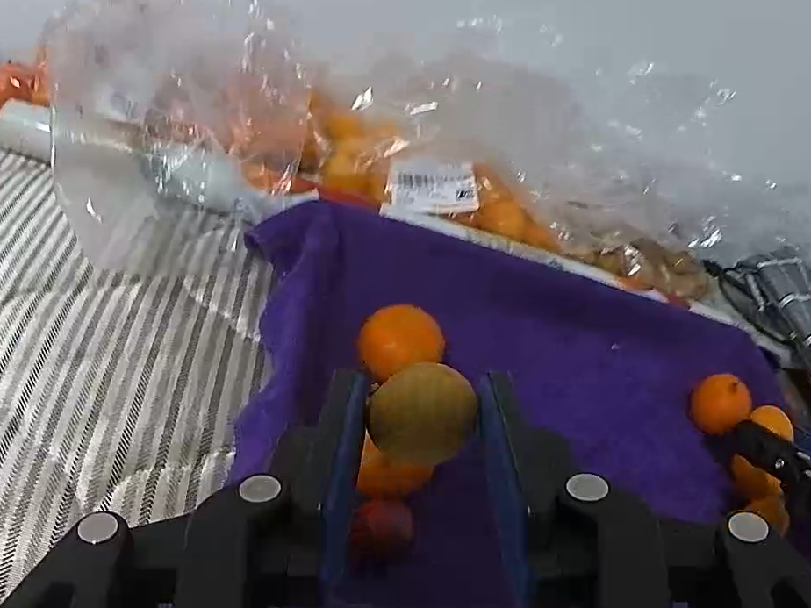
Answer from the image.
Prompt: Starting from the centre of the picture, which direction leads away from the purple towel located at (606,366), right or left?
Response: left

Prompt: Imagine walking toward the camera from a point far beyond both objects along its line of sight. Which would you reach first, the orange located at (397,338) or the dull yellow-green fruit located at (421,413)?
Response: the orange

Prompt: Which would a tape measure from the camera show a smaller reading for, the orange located at (397,338) or the dull yellow-green fruit located at (421,413)?
Response: the dull yellow-green fruit

